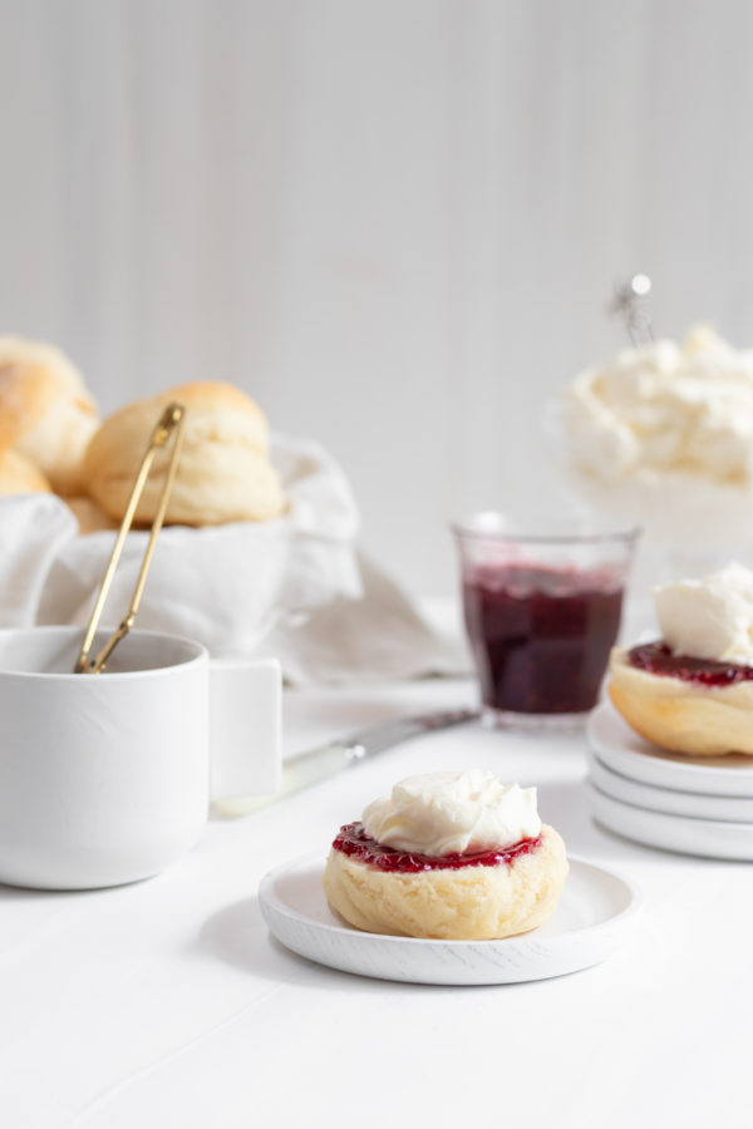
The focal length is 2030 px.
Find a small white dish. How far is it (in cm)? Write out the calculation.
Position in the image: (454, 961)
Edges: (270, 931), (628, 935)
Span in the image = √((628 - 270)² + (935 - 931)²) = 358 px
Physical span ≈ 9.3 cm
Distance = focal length × physical span / span in the image = 2030 × 9.3 / 358 = 52.7 cm
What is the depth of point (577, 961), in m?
0.528
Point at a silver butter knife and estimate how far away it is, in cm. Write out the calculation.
Position in the image: (344, 755)
Edges: (216, 810), (475, 710)
Span in the image = √((475 - 216)² + (810 - 710)²) = 278 px
Physical span ≈ 10.0 cm
Distance = focal length × physical span / span in the image = 2030 × 10.0 / 278 = 73.0 cm
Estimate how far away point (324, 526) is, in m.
0.840
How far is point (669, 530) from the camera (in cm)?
88.3
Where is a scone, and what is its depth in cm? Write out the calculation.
Position in the image: (448, 861)
Edges: (325, 868), (564, 853)
Span in the image = √((564 - 325)² + (868 - 853)²) = 239 px
Physical span ≈ 6.3 cm
Distance = focal length × physical span / span in the image = 2030 × 6.3 / 239 = 53.5 cm
